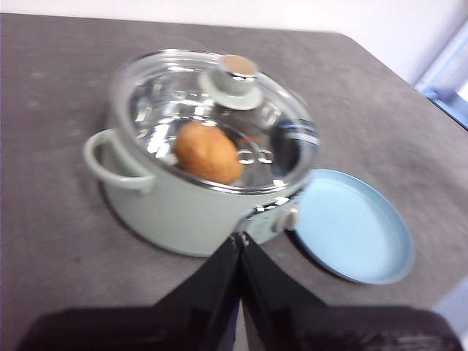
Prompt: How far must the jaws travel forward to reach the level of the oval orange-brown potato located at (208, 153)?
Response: 24.9 centimeters

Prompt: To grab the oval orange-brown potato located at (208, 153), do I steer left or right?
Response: left

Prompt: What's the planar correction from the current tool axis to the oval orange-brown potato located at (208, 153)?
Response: left by 3.5 centimeters, down by 3.7 centimeters

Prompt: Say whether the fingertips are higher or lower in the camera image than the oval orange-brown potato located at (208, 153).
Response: lower

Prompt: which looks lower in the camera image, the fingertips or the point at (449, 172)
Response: the fingertips

